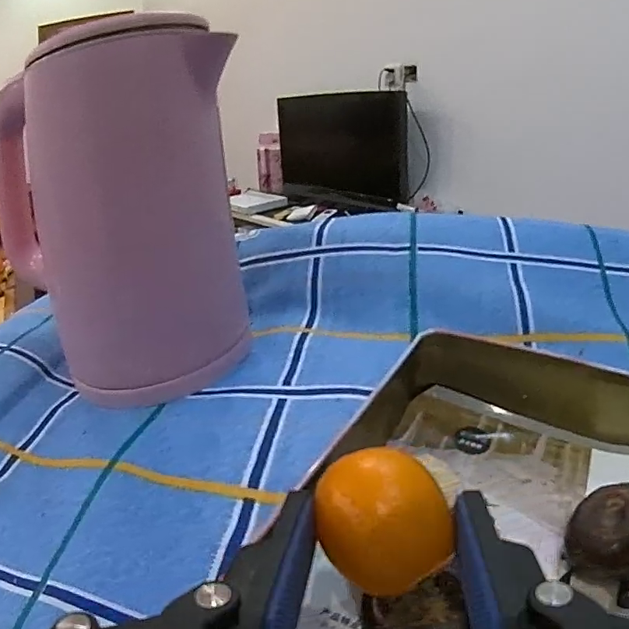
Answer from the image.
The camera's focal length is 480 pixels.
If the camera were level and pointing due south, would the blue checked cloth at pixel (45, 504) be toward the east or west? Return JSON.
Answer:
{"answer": "east"}
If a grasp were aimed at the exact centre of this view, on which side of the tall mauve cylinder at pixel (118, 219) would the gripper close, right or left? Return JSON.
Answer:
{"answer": "right"}
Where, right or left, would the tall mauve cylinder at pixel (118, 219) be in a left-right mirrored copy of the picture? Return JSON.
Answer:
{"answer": "right"}
